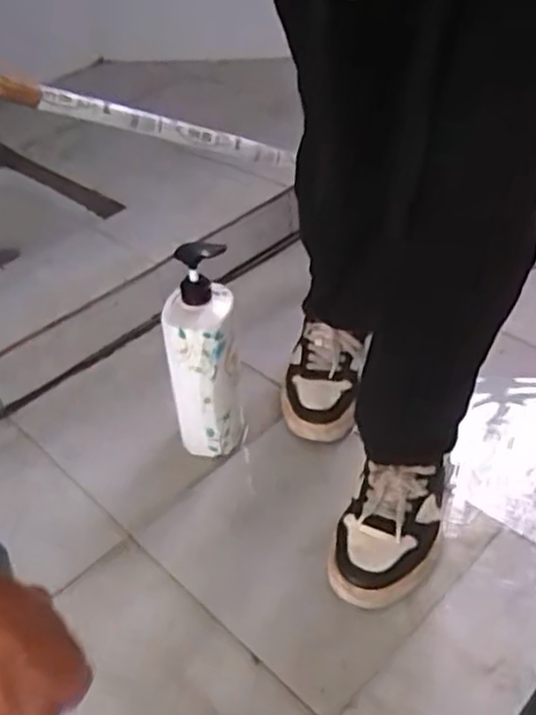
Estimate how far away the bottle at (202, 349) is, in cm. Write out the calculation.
Edges: (192, 241), (211, 458)
Actual span ≈ 25.5 cm
Span in the image = √((211 − 192)² + (458 − 241)²) = 218 px
Focal length ≈ 690 px
Depth = focal length × actual span ÷ span in the image = 690 × 25.5 ÷ 218 = 80.7 cm
